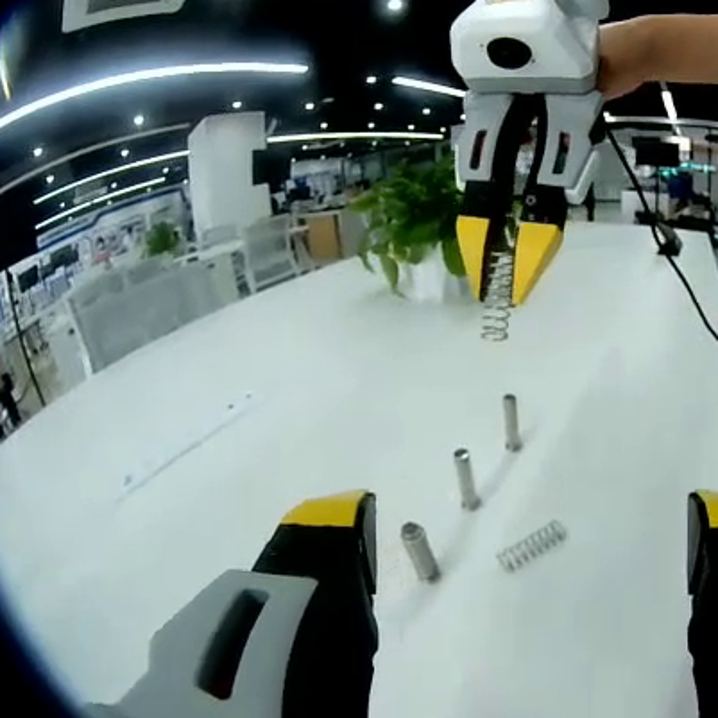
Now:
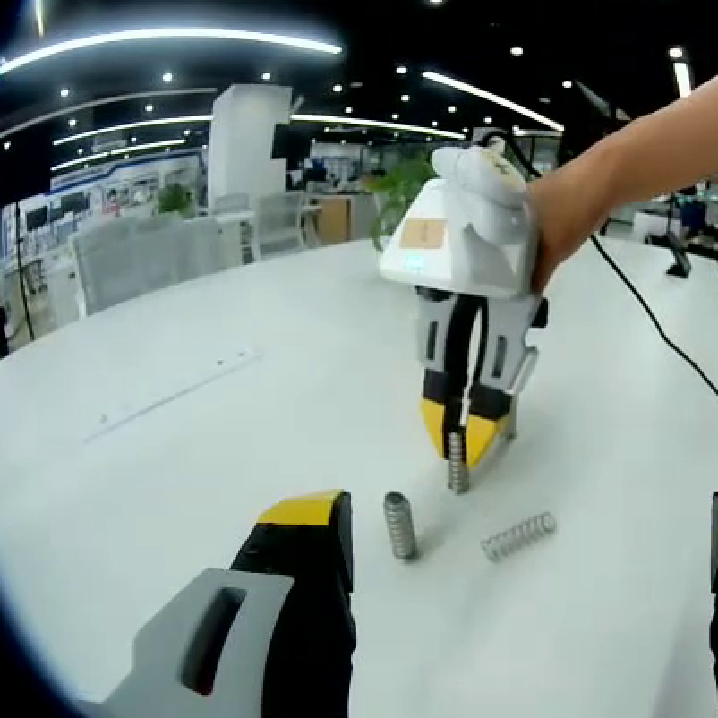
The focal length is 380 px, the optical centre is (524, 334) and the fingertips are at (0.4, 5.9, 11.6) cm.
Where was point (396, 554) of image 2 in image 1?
[419, 575]
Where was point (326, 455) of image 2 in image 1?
[346, 487]
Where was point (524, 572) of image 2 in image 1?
[538, 581]
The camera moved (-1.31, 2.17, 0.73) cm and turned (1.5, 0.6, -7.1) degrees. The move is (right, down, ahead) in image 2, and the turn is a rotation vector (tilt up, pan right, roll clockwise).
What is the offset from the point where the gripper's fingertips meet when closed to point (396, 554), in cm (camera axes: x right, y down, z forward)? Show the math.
Match in image 1: (419, 575)
Lens distortion: too large to triangulate
Estimated depth ≈ 20.5 cm
Right of the camera ≈ -8.2 cm
Down from the camera ≈ 14.1 cm
From the fingertips = (right, down, depth) - fingertips = (-8.2, 14.1, 20.5) - (0.4, 5.9, 11.6) = (-8.6, 8.2, 8.9) cm
Is that point where the fingertips would close? no
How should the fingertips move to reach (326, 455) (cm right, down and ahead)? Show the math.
Match in image 1: (346, 487)
Lens distortion: too large to triangulate
Estimated depth ≈ 28.4 cm
Right of the camera ≈ -17.0 cm
Down from the camera ≈ 10.4 cm
From the fingertips = (right, down, depth) - fingertips = (-17.0, 10.4, 28.4) - (0.4, 5.9, 11.6) = (-17.4, 4.5, 16.8) cm
Is that point where the fingertips would close? no
